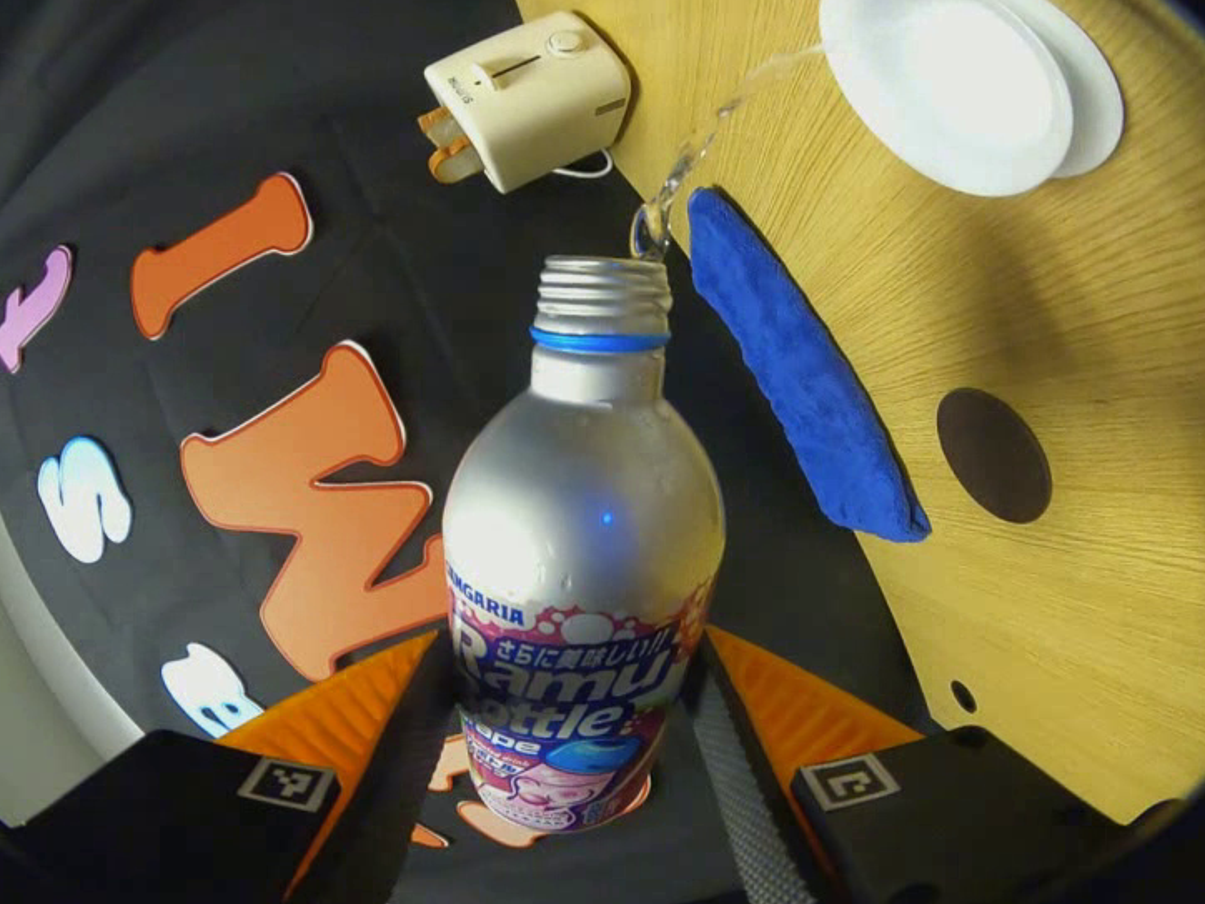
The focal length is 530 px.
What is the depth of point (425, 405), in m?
0.531
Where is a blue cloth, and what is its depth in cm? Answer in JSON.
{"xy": [739, 277], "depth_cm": 38.0}
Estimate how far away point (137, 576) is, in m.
0.539
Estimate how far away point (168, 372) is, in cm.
56.2
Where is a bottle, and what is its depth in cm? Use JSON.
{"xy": [585, 493], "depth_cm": 8.9}
